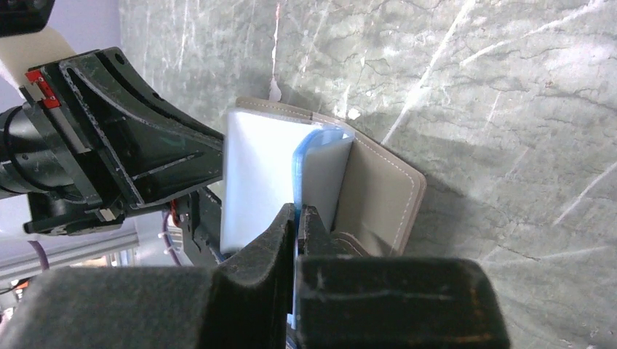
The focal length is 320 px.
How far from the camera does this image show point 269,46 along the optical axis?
232mm

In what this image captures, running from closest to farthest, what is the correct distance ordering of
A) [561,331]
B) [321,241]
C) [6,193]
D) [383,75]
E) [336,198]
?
[321,241] → [561,331] → [383,75] → [336,198] → [6,193]

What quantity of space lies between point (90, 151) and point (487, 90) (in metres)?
0.221

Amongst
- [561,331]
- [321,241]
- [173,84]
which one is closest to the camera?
[321,241]

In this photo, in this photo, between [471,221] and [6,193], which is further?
[6,193]

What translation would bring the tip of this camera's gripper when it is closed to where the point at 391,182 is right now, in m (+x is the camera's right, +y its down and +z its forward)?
(0.045, -0.014, 0.011)

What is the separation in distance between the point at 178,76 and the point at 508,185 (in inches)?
14.73

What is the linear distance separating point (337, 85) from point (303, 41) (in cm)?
4.3

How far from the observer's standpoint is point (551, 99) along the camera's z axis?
0.110m

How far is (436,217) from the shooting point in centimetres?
15.1

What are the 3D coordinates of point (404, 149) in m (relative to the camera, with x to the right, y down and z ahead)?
(0.045, -0.012, 0.158)

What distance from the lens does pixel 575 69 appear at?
10.4 cm

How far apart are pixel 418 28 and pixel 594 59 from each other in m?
0.067

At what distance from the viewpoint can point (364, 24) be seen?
165 millimetres

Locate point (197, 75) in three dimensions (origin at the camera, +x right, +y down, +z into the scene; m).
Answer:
(-0.125, -0.104, 0.338)

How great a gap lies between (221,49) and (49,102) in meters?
0.151

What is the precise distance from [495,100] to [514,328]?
94mm

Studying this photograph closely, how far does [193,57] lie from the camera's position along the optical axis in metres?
0.340

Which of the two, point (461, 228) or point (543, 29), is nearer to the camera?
point (543, 29)

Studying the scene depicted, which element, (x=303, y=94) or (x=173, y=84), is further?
(x=173, y=84)

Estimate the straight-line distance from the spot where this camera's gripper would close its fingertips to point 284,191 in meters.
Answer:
0.020

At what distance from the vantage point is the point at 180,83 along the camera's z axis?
1.246 ft

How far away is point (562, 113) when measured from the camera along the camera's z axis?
10.8 centimetres

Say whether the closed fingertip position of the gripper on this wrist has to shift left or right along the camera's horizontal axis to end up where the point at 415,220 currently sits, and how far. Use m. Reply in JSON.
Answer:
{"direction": "right", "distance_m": 0.057}

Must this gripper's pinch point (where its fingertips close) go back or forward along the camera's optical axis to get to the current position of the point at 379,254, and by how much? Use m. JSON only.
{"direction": "forward", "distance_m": 0.021}

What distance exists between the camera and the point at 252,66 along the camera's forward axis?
9.95 inches

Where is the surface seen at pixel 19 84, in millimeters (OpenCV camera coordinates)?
(-156, -47, 165)
